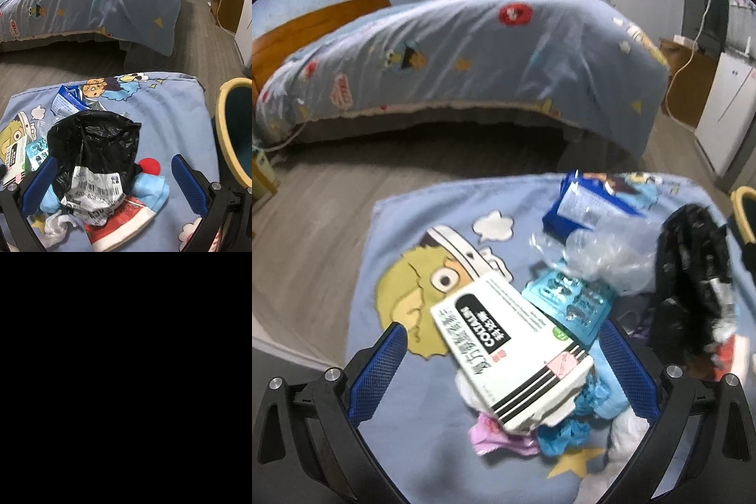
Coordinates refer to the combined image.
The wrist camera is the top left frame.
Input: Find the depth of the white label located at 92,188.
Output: 148 mm
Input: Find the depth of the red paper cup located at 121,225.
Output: 150 mm
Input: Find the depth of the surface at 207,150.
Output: 215 mm
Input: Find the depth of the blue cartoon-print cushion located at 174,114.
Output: 248 mm
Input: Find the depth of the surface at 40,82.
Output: 665 mm
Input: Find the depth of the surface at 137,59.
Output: 562 mm
